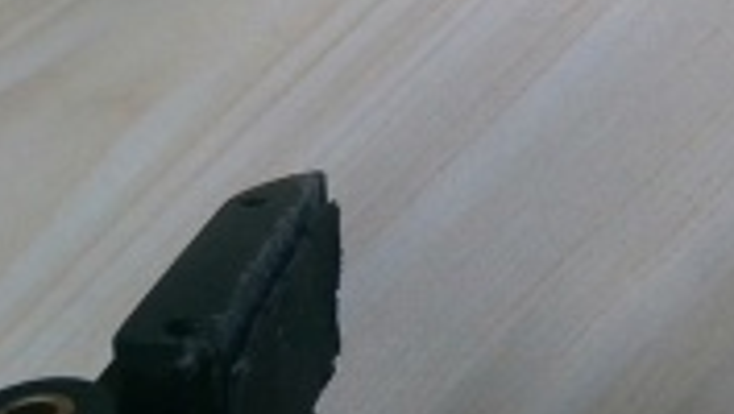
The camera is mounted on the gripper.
### What depth would a depth sensor at the camera report for the spot at <201, 55>?
168 mm

### What depth would a depth sensor at the camera report for the spot at <230, 374>?
71 mm

### What depth would a depth sensor at the camera report for the spot at <217, 188>?
155 mm

### What depth would a depth sensor at the camera report for the spot at <532, 101>?
152 mm

### What depth would a depth sensor at the camera report for the spot at <279, 287>?
82 mm

